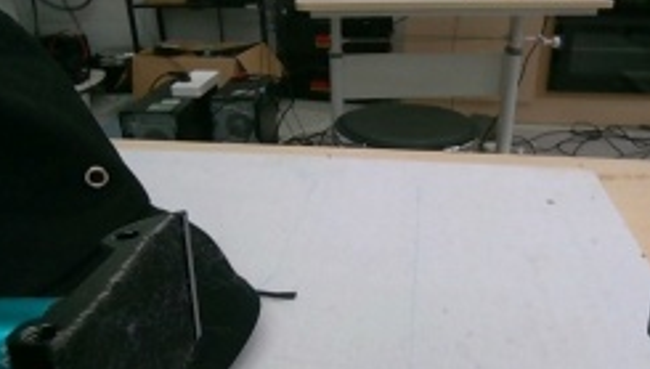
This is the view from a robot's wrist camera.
### Need depth of the point at 38,59 from the camera. Round it. Tell me briefly.
24 centimeters.

### Is it the case that the point at 242,78 is closer to the camera than the point at 561,123? Reply YES or NO.
YES.

### the depth at the point at 49,25? Round it. Tell me briefly.
The depth is 351 centimeters.

### Which is nearer to the camera, would you say: the point at 99,301 or the point at 372,343? Tell me briefly.
The point at 99,301, I think.

### What depth would a depth sensor at the camera report for the point at 359,258? Round it. Tell me briefly.
It's 31 centimeters away.

